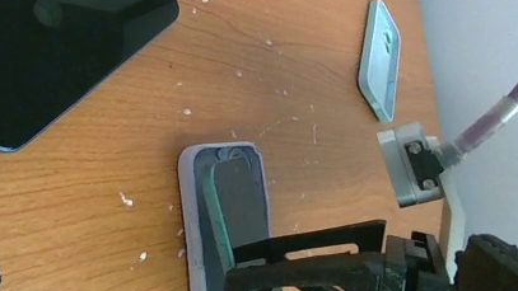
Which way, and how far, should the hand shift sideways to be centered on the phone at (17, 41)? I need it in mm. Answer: 92 millimeters left, more or less.
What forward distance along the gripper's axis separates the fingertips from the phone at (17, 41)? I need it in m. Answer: Approx. 0.135 meters.
